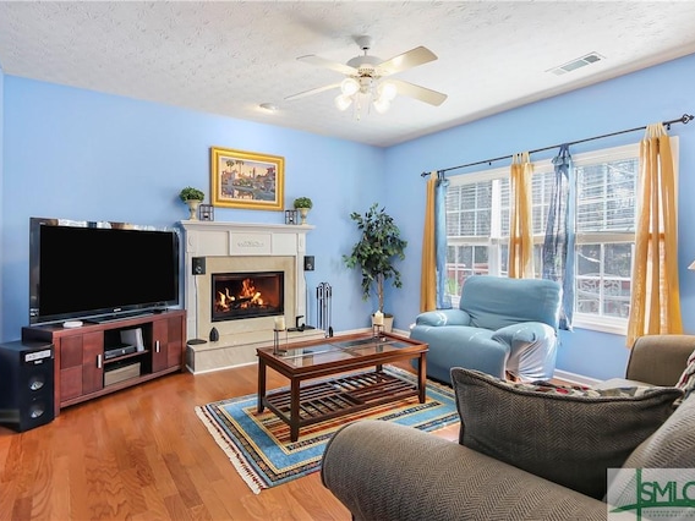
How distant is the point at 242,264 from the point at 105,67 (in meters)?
2.34

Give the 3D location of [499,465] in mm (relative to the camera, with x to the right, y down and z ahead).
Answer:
(358, 482, 967)

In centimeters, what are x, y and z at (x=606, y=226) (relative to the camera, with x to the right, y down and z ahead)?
(231, -30, 368)

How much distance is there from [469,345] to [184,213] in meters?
3.21

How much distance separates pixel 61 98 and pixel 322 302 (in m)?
3.52

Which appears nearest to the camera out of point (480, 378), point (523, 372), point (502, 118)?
point (480, 378)

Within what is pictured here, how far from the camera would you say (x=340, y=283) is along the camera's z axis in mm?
5667

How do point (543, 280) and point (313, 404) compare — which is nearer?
point (313, 404)

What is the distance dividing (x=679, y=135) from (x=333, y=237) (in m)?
3.70

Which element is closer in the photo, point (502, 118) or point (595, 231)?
point (595, 231)

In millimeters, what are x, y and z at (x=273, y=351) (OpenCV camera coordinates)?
(-553, 680, 3041)

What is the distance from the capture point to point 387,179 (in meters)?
6.00

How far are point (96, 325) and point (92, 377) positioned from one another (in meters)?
0.40

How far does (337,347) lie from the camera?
3278 mm

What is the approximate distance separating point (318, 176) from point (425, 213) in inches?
58.3

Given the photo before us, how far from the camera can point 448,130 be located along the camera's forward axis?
16.7 feet

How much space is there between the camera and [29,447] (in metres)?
2.51

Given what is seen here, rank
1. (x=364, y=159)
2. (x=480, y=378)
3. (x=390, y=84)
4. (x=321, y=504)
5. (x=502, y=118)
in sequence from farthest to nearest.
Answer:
1. (x=364, y=159)
2. (x=502, y=118)
3. (x=390, y=84)
4. (x=321, y=504)
5. (x=480, y=378)

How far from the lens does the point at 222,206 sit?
467cm

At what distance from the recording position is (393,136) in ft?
17.9

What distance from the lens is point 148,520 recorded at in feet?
6.09

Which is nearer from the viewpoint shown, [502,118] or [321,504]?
[321,504]

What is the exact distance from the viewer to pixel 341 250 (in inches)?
223
